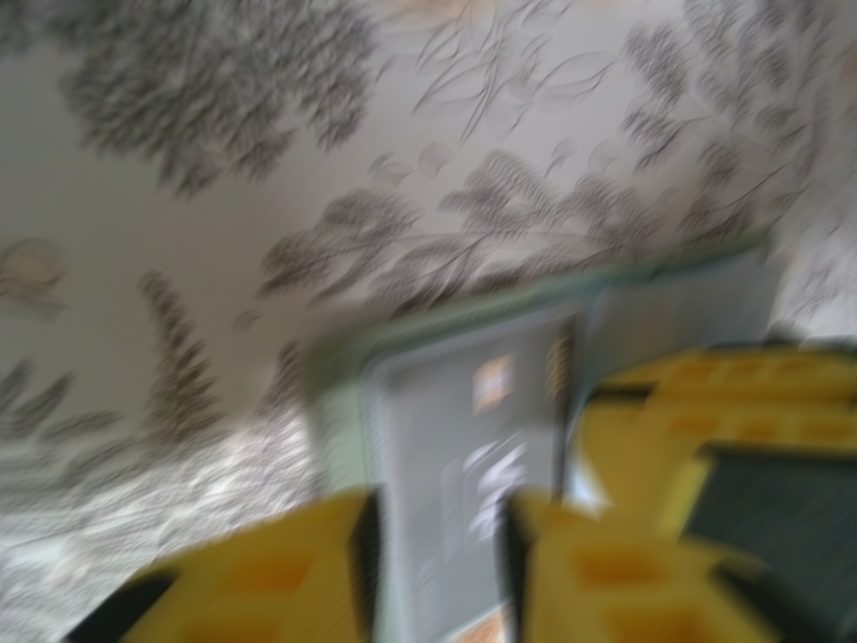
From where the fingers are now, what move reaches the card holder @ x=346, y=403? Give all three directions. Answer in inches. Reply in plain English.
To touch the card holder @ x=346, y=403, the robot must shift its gripper 0.8 inches to the left, 0.3 inches up and 0.9 inches forward.
